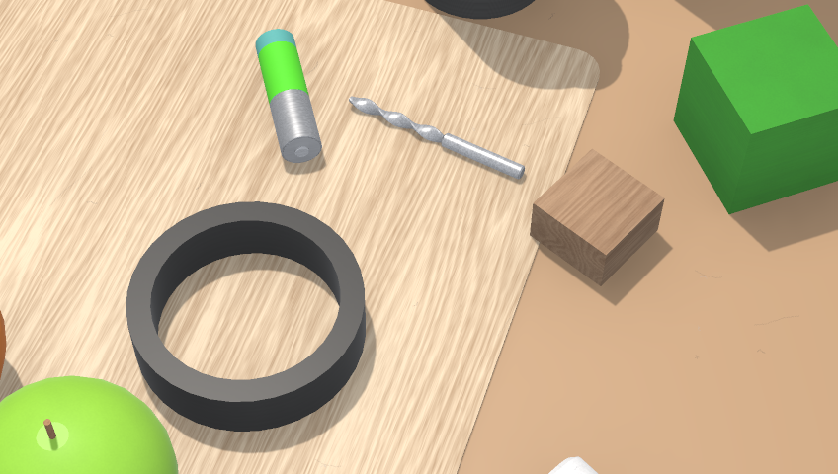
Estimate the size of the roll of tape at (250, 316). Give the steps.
True span: about 9.5 cm
Endpoints: (126, 316), (365, 316)
Apparent span = 365 - 126 = 239 px
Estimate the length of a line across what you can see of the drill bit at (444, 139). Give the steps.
True span: about 8.8 cm
Endpoints: (349, 98), (523, 173)
Apparent span = sqrt((523 - 349)^2 + (173 - 98)^2) = 189 px
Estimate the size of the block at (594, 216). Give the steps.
True span: about 4.5 cm
Endpoints: (564, 259), (627, 172)
Apparent span = sqrt((627 - 564)^2 + (259 - 172)^2) = 107 px
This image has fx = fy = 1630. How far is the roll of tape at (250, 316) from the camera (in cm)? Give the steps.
Depth = focal length * true span / apparent span = 1630 * 9.5 / 239 = 64.8 cm
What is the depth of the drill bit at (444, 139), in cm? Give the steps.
Depth = focal length * true span / apparent span = 1630 * 8.8 / 189 = 75.9 cm
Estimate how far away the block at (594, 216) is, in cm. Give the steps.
Depth = focal length * true span / apparent span = 1630 * 4.5 / 107 = 68.6 cm
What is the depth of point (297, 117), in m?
0.714
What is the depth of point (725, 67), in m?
0.684
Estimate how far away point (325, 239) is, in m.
0.670
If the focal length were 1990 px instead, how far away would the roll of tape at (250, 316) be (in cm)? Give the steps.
Depth = focal length * true span / apparent span = 1990 * 9.5 / 239 = 79.1 cm
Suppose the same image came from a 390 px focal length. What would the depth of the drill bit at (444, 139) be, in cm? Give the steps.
Depth = focal length * true span / apparent span = 390 * 8.8 / 189 = 18.2 cm
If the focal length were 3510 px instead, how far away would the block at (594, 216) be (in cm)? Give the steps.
Depth = focal length * true span / apparent span = 3510 * 4.5 / 107 = 147.6 cm
